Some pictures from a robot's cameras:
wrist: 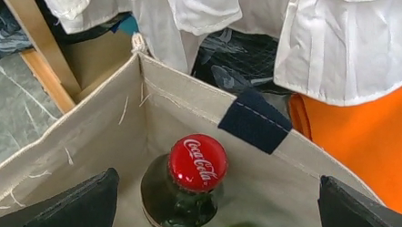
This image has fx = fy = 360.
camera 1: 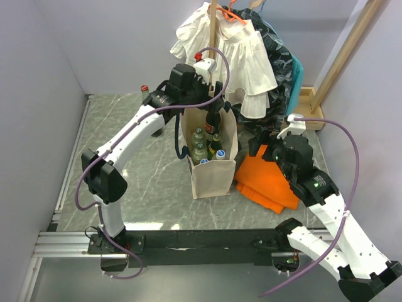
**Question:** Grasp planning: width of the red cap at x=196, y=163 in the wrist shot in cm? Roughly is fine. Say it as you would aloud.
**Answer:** Three centimetres

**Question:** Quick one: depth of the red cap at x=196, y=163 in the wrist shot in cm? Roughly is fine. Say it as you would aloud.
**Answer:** Sixteen centimetres

